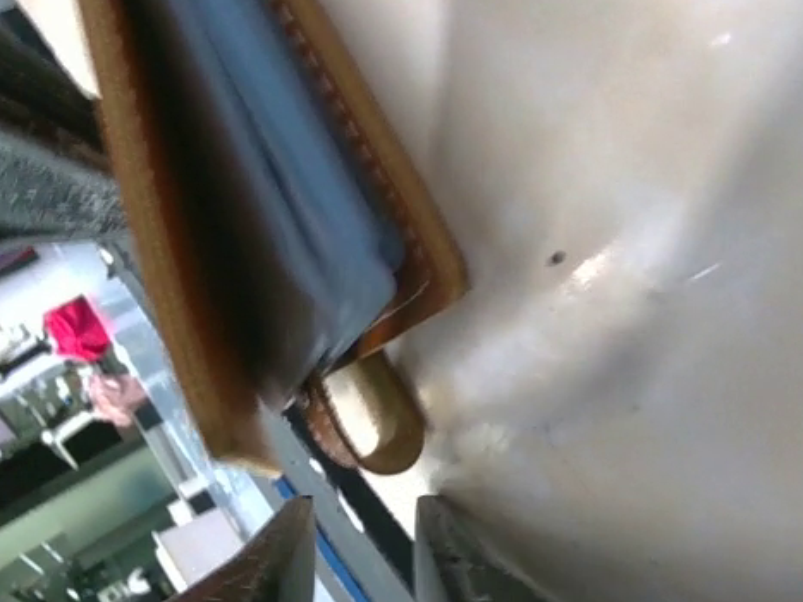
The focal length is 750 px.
Q1. Estimate depth: the wallet at [301, 264].
A1. About 4 inches.

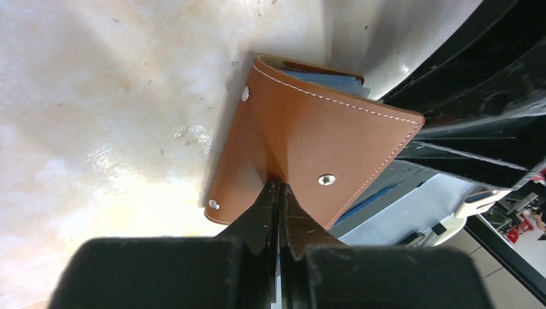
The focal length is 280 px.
Q2. Estimate depth: the wallet at [317, 138].
A2. About 5 inches.

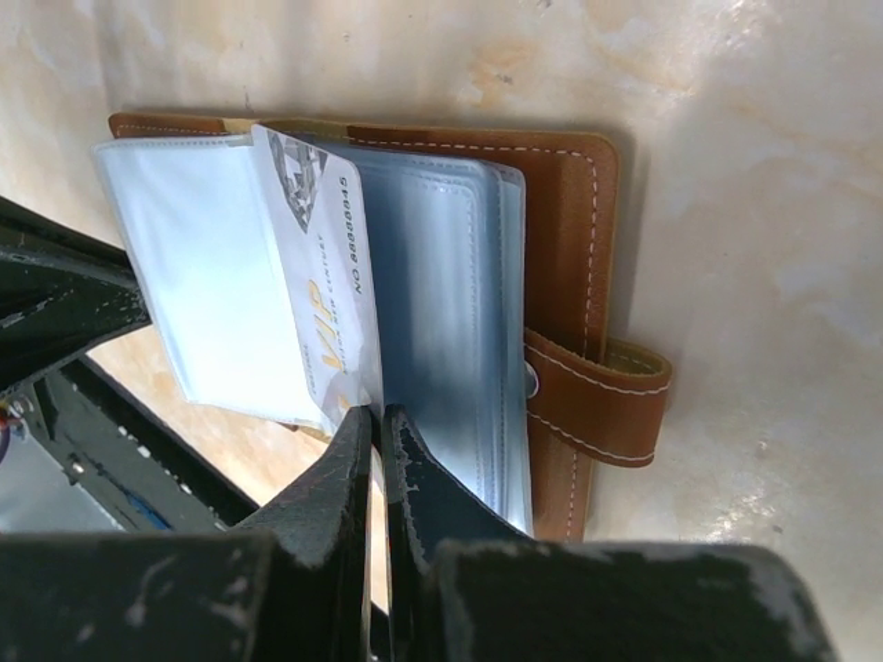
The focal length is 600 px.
Q3. Estimate depth: the wallet at [598, 389].
A3. About 5 inches.

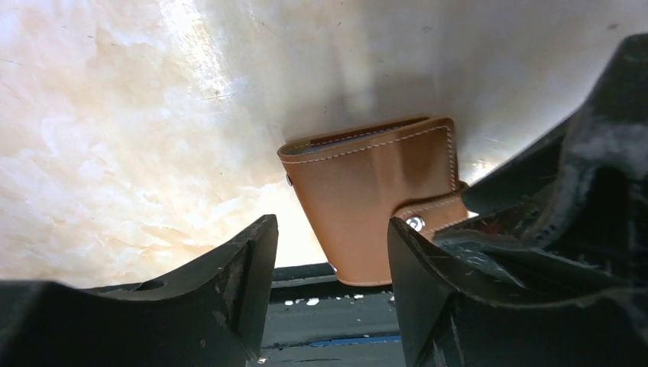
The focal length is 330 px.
Q4. Estimate depth: the wallet at [372, 173].
A4. About 6 inches.

